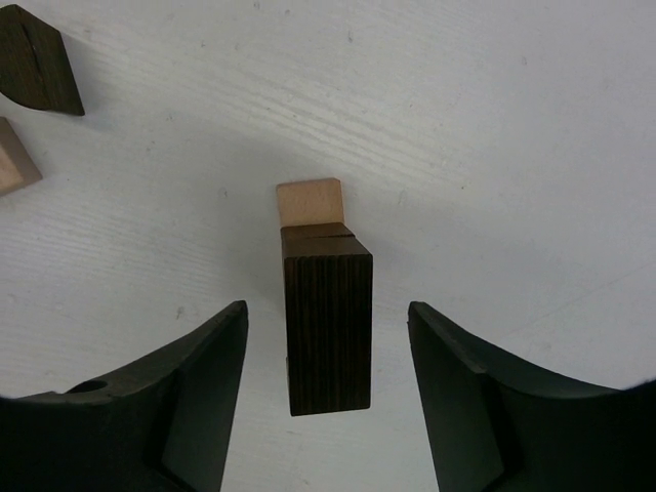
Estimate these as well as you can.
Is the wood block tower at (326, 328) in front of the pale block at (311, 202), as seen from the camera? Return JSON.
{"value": true}
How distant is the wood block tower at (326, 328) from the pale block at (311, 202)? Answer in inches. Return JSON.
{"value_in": 2.7}
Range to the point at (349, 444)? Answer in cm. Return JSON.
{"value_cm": 23.7}
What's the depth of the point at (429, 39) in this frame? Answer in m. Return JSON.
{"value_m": 0.188}
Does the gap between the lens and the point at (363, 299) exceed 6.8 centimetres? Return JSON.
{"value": true}
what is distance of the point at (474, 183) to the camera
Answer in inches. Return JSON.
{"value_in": 8.3}
